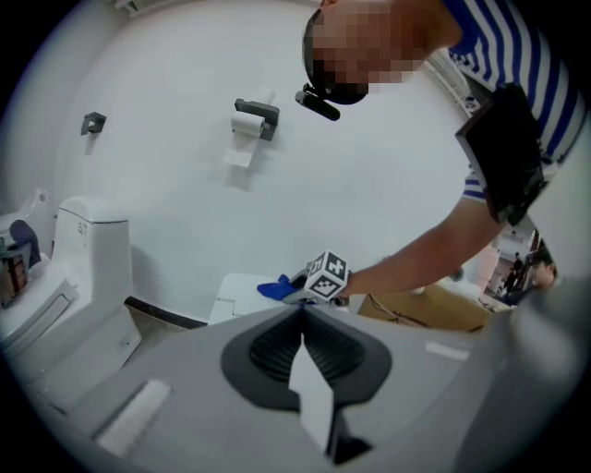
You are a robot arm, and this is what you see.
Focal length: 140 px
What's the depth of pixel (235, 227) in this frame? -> 55.5 cm
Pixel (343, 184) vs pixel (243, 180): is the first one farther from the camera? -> yes
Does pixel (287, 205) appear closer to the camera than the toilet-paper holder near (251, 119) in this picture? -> no
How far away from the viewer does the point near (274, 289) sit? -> 38.6 cm
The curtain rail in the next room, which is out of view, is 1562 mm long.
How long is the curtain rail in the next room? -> 1562 mm
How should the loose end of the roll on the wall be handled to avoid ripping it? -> Pull it gently and slowly
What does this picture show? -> A wide-angle view of a white-walled bathroom, where a person in a blue and white striped shirt reaches toward a blue item near a cube with black and white markers.
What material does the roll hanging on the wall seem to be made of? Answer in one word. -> Paper
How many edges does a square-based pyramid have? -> Eight edges
